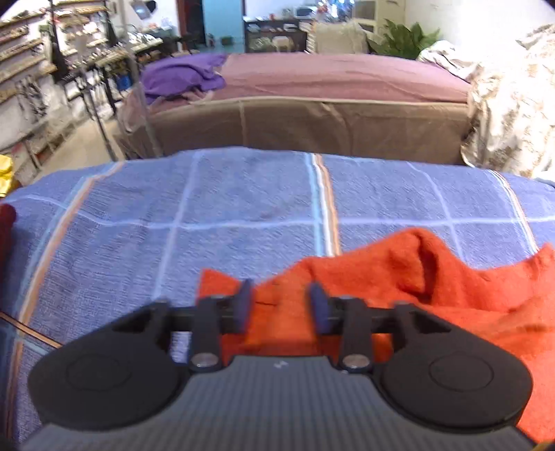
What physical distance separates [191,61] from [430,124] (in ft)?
2.524

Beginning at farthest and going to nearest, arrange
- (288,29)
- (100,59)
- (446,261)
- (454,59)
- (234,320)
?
(288,29) → (100,59) → (454,59) → (446,261) → (234,320)

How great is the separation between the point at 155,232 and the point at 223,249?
0.256ft

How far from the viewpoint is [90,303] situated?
0.616ft

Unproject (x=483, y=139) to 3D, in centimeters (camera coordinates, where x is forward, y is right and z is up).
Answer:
(66.2, 71.5, 29.6)

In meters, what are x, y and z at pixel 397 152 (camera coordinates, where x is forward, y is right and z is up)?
(0.712, 0.361, 0.219)

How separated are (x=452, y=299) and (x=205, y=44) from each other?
4.920 m

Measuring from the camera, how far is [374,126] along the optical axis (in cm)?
65.2

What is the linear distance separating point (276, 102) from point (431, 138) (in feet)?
1.682

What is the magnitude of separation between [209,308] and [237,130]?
1.919 feet

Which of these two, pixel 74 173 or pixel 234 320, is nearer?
pixel 234 320

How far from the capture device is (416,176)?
300 millimetres

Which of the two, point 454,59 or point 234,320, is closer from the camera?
point 234,320

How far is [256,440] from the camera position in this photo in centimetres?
3.6

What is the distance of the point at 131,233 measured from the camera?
240 mm

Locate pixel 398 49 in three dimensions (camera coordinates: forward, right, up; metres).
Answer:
(1.479, 0.897, 1.327)

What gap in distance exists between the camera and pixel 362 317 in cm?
8.3

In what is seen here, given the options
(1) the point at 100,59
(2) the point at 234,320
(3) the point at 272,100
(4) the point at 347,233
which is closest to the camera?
(2) the point at 234,320

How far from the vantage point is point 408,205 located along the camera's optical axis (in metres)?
0.265

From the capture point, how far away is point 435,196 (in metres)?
0.274

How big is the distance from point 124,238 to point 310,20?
4358mm

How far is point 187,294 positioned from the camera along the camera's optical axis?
0.205 m

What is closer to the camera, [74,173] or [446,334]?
[446,334]
